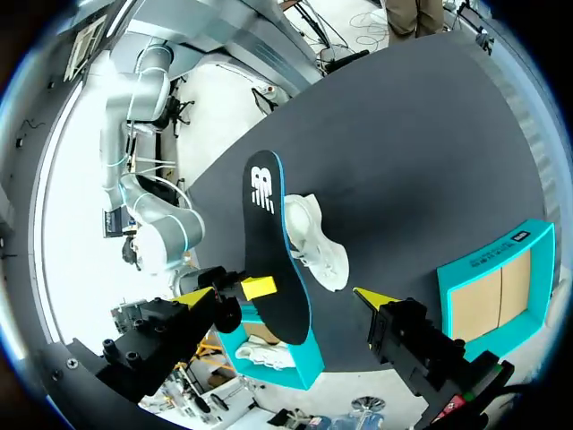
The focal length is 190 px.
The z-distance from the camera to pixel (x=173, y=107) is 233.1 cm.
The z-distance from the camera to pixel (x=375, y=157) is 43.6 cm.
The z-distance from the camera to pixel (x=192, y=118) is 236.8 cm.
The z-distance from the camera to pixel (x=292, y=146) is 57.3 cm.
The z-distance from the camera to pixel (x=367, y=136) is 44.2 cm.
